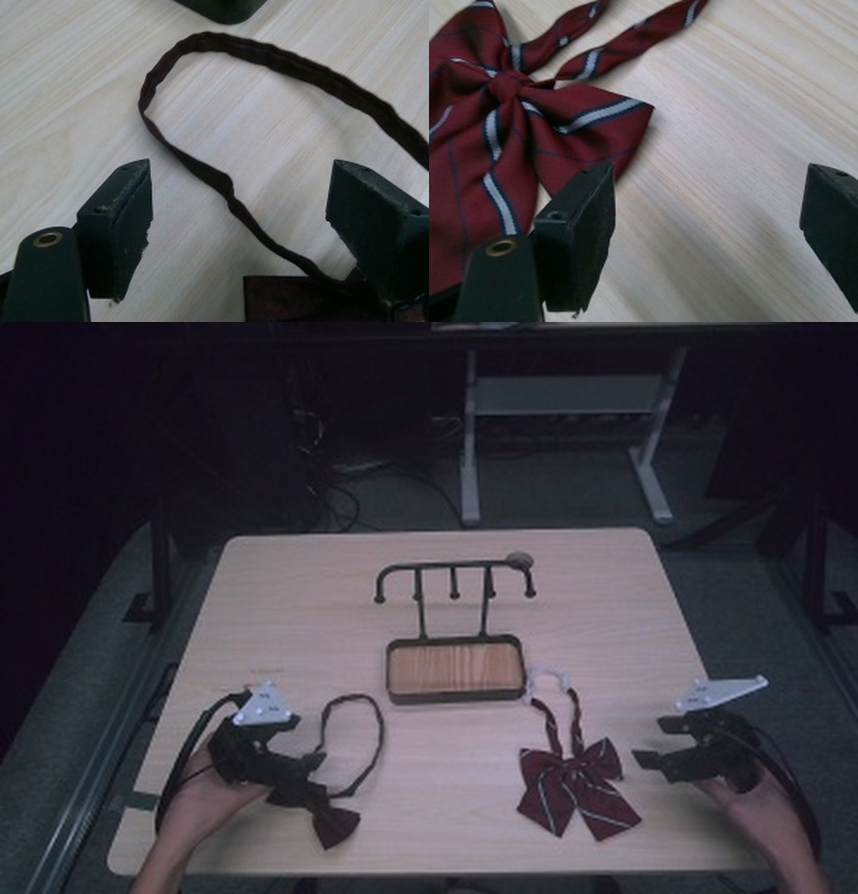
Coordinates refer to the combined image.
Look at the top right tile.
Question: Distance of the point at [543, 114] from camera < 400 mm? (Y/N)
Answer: Y

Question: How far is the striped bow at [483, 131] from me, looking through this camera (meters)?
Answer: It's roughly 0.15 m from the lens.

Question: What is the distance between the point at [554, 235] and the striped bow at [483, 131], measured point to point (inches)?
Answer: About 4 in apart.

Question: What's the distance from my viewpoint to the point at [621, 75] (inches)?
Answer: About 6 in.

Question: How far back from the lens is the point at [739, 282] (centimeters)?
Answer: Looks like 11 cm.

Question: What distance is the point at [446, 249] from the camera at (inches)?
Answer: It's about 5 in away.

